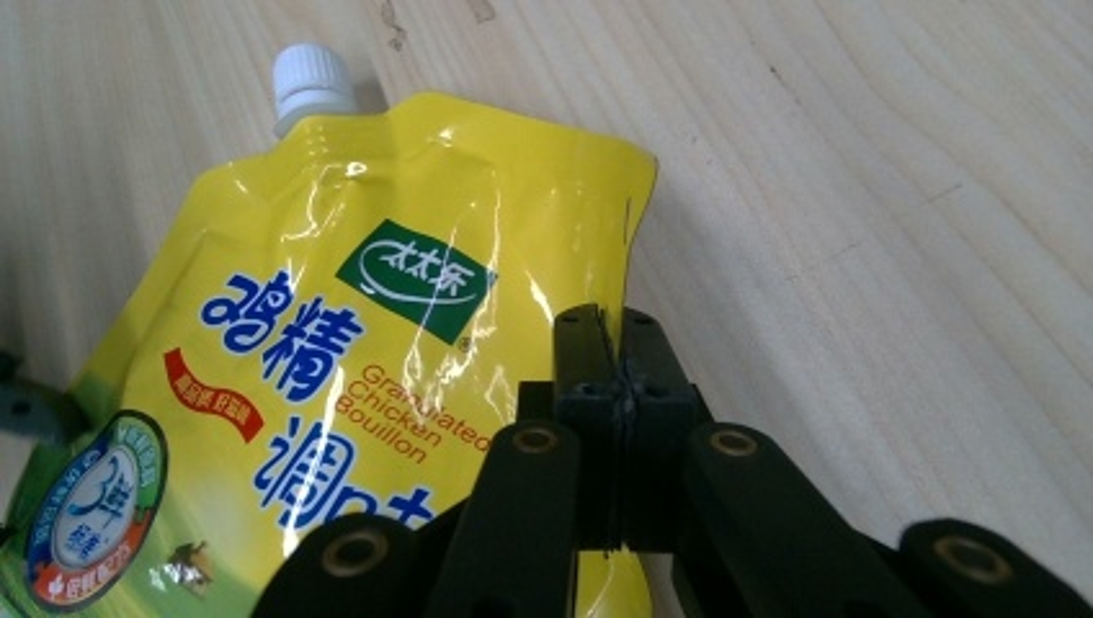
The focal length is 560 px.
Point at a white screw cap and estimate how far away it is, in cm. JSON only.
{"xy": [313, 78], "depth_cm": 14.0}
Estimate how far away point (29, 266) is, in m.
0.170
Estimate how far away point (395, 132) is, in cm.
14.2
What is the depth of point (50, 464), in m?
0.133
